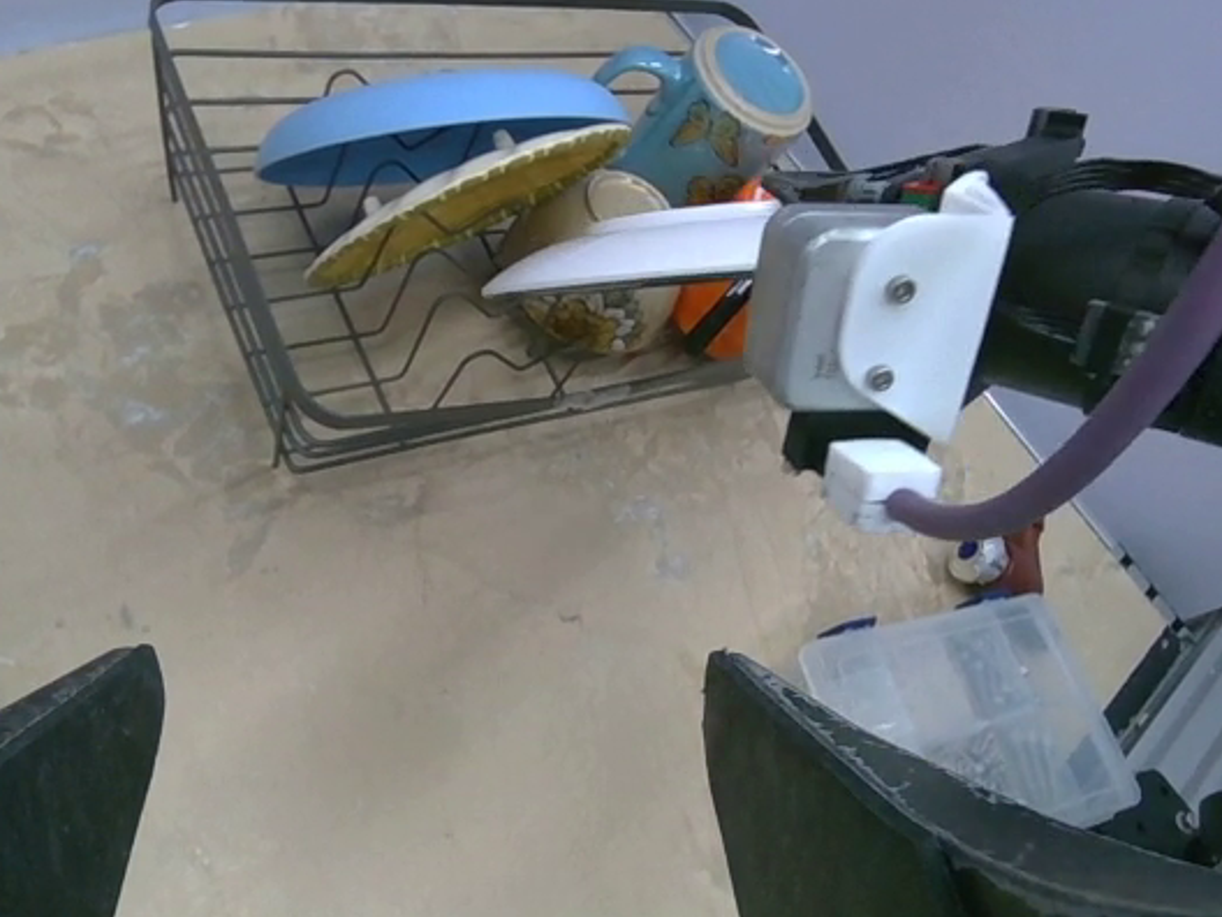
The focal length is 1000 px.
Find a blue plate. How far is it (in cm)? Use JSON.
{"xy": [433, 126], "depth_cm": 43.5}
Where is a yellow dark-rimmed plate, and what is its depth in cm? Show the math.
Pixel: (468, 195)
Opposite edges: (307, 274), (623, 127)
Size in pixels = √((623 - 307)² + (274 - 127)²) = 349 px
True size ≈ 16.5 cm
Depth = focal length × true size / size in pixels = 1000 × 16.5 / 349 = 47.3 cm
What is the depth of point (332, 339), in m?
0.562
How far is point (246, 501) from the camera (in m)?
0.502
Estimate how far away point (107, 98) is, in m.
0.580
